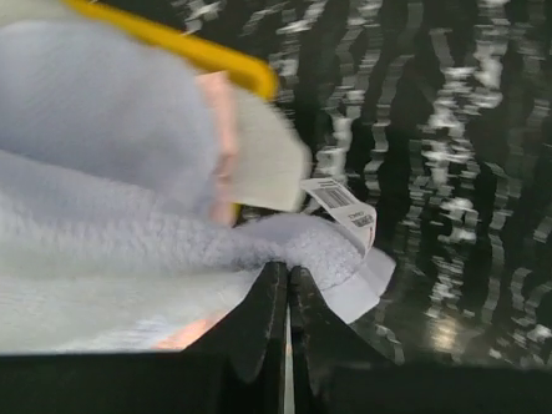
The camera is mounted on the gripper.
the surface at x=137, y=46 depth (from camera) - 34.4cm
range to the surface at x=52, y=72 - 29.9cm
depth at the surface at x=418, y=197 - 45.3cm
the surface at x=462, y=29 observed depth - 46.7cm
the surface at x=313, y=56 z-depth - 44.5cm
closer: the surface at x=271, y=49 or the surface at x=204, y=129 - the surface at x=204, y=129
